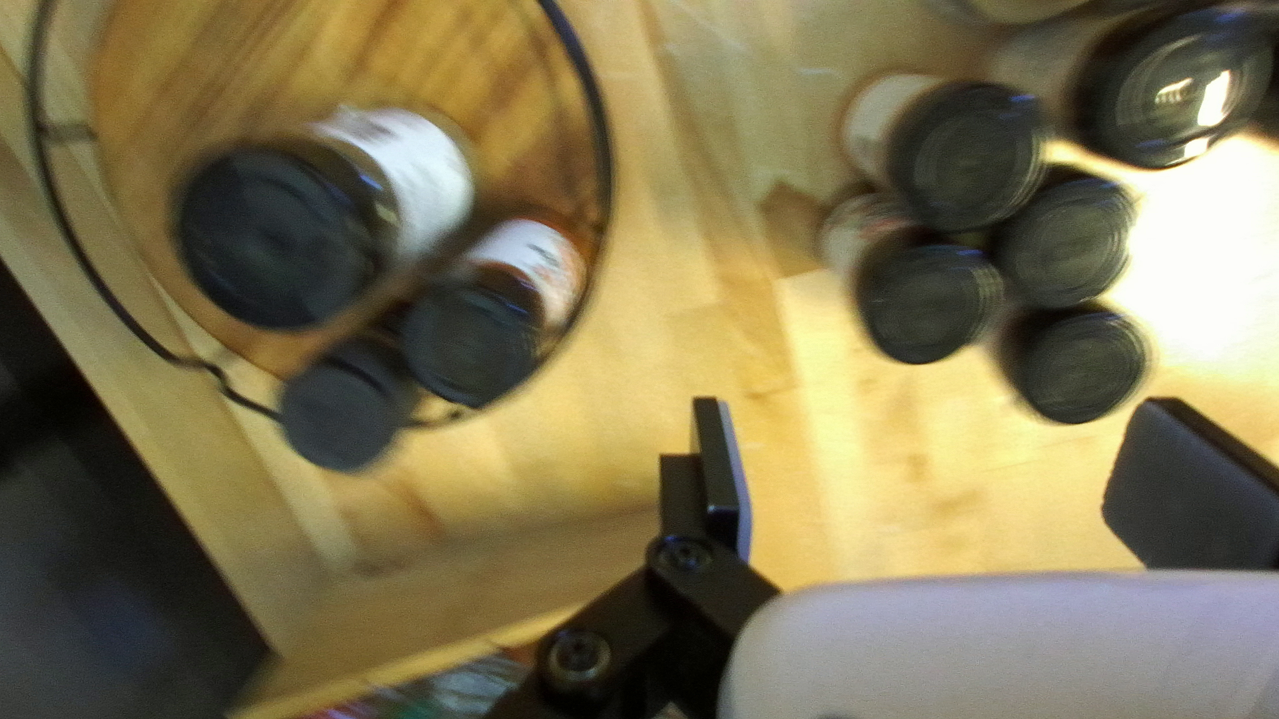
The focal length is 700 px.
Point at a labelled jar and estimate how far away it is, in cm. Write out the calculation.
Location: (317, 210)
Edge pixels: (298, 132), (358, 297)
Span in pixels = √((358 − 298)² + (297 − 132)²) = 176 px
Physical span ≈ 4.9 cm
Depth = focal length × physical span ÷ span in pixels = 700 × 4.9 ÷ 176 = 19.5 cm
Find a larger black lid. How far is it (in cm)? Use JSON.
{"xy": [273, 236], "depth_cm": 19.0}
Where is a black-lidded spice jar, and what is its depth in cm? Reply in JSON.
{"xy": [1059, 248], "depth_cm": 22.2}
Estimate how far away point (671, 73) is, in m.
0.30
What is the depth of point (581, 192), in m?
0.30
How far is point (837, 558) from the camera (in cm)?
41.5
